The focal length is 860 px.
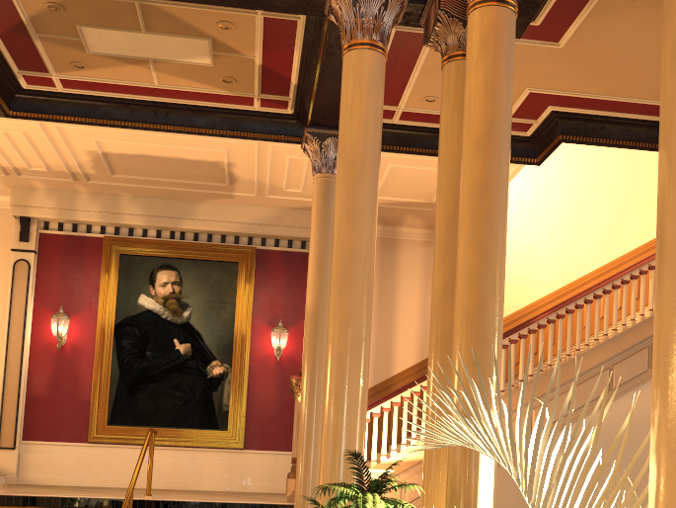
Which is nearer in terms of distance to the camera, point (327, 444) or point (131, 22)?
point (327, 444)

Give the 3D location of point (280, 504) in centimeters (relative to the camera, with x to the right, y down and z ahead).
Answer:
(-68, 310, 1039)

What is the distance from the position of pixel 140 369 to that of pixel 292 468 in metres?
4.64

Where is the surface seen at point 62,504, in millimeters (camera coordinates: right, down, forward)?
(-3293, 3005, 10141)

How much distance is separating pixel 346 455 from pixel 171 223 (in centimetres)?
939

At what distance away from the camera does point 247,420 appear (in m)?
14.3

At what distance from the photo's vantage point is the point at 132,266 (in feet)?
48.4

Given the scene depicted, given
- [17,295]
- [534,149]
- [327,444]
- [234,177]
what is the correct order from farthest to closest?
[17,295]
[234,177]
[534,149]
[327,444]

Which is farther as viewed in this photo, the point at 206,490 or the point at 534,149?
the point at 206,490

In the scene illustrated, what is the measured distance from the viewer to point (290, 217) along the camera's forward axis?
14834 millimetres

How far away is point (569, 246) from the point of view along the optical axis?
15.9 meters

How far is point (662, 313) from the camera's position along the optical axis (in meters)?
1.19

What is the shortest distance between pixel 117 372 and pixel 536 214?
7.92 meters

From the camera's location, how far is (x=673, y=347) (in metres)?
1.15

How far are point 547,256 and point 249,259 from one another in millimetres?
5423

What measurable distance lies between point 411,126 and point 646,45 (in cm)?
304

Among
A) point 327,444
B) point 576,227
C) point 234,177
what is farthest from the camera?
point 576,227

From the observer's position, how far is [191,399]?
14305mm

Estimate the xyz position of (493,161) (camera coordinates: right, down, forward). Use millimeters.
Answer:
(1089, -634, 6193)

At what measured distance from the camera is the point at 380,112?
7.16m

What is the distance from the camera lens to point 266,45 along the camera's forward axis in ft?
30.1

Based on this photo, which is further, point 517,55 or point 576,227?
point 576,227

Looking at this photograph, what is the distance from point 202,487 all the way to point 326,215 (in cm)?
608
